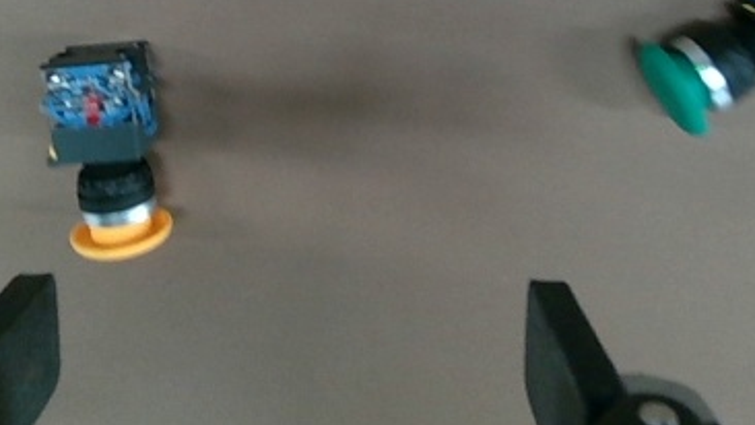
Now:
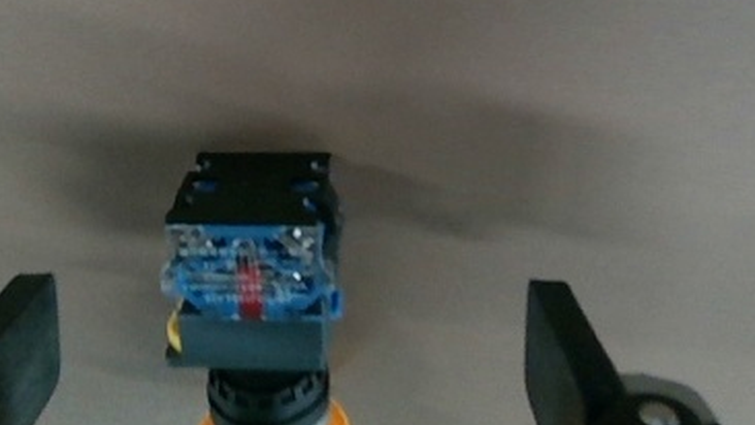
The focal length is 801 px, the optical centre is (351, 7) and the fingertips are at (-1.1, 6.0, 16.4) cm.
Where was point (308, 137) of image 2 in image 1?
[131, 29]
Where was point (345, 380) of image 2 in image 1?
[174, 197]
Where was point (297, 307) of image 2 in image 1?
[120, 117]
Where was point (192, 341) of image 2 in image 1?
[62, 148]
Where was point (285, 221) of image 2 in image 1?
[106, 62]
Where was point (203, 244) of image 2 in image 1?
[61, 80]
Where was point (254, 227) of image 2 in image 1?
[89, 67]
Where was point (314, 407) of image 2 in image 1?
[142, 191]
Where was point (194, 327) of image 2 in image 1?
[62, 137]
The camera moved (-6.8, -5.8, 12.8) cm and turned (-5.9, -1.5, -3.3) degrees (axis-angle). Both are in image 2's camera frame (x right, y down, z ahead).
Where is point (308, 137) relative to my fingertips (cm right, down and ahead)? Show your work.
In image 1: (131, 29)
Lens distortion: small
Without the rotation = (131, 29) rotated by (5.9, 1.5, 3.3) degrees = (154, -66)
Parallax in y = -66 - 137 = -203 px
Pixels from centre = -66 - 7 = -73 px
Depth = (focal length × move down - pixels from centre × move ahead) / parallax = (801 × (-5.8) - (-73) × 12.8) / (-203) = (-4645.8 - (-934.4)) / (-203) = -3711.4 / (-203) = 18.3 cm
Right of the camera = (x - centre x) × depth / focal length = (308 - 351) × 18.3 / 801 = -1.0 cm
Down from the camera = (y - centre y) × depth / focal length = (137 - 7) × 18.3 / 801 = 3.0 cm
From the fingertips = (right, down, depth) - fingertips = (-1.0, 3.0, 18.3) - (-1.1, 6.0, 16.4) = (0.1, -3.0, 1.9) cm
If I closed now, would that point be between the fingertips? no
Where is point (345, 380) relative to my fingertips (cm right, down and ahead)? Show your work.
In image 1: (174, 197)
Lens distortion: small
Without the rotation = (174, 197) rotated by (5.9, 1.5, 3.3) degrees = (191, 101)
Parallax in y = 101 - 380 = -279 px
Pixels from centre = 101 - 7 = 94 px
Depth = (focal length × move down - pixels from centre × move ahead) / parallax = (801 × (-5.8) - 94 × 12.8) / (-279) = (-4645.8 - 1203.2) / (-279) = -5849 / (-279) = 21.0 cm
Right of the camera = (x - centre x) × depth / focal length = (345 - 351) × 21.0 / 801 = -0.2 cm
Down from the camera = (y - centre y) × depth / focal length = (380 - 7) × 21.0 / 801 = 9.8 cm
From the fingertips = (right, down, depth) - fingertips = (-0.2, 9.8, 21.0) - (-1.1, 6.0, 16.4) = (0.9, 3.8, 4.6) cm
If I closed now, would that point be between the fingertips? no
